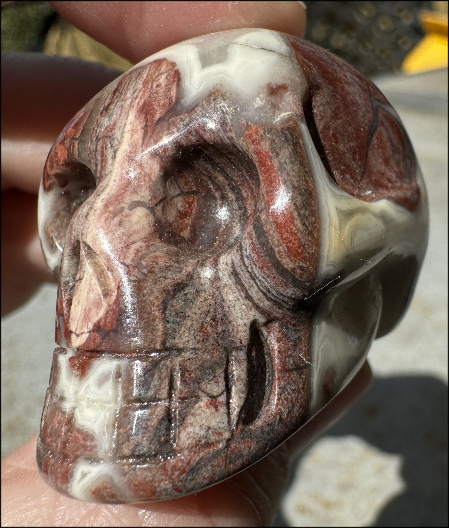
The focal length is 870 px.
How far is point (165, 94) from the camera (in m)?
0.086
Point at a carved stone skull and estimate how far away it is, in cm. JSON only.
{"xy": [218, 261], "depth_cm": 8.5}
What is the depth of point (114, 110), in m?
0.089
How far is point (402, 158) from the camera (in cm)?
9.3
